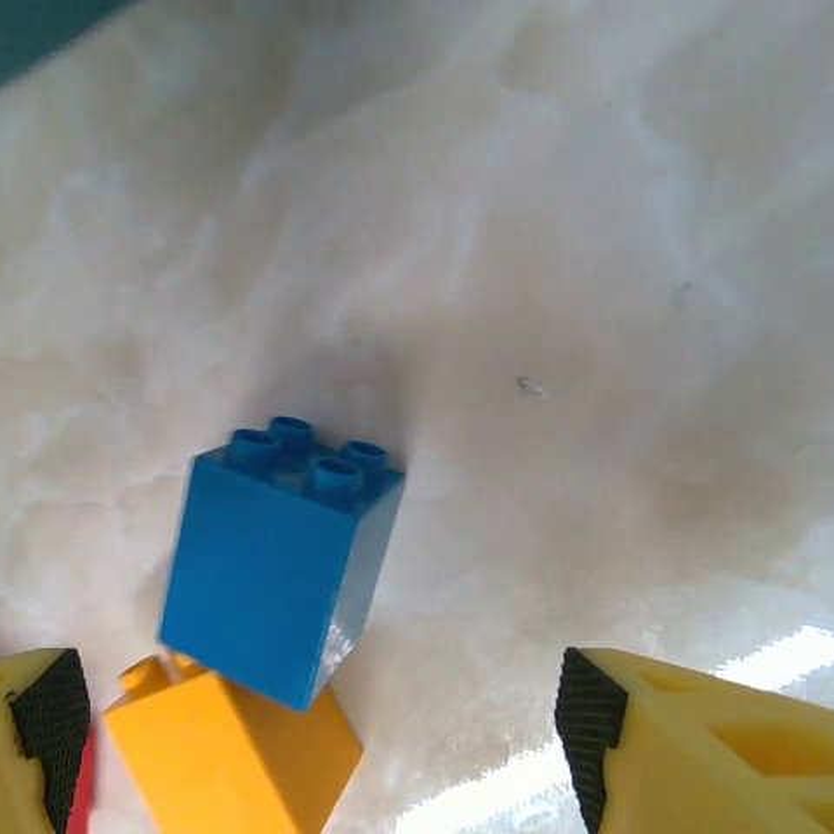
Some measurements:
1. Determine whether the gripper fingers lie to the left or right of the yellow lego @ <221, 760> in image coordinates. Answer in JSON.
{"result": "right"}
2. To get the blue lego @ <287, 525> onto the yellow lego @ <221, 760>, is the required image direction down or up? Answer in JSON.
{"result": "down"}
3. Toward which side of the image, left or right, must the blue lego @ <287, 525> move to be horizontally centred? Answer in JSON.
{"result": "right"}
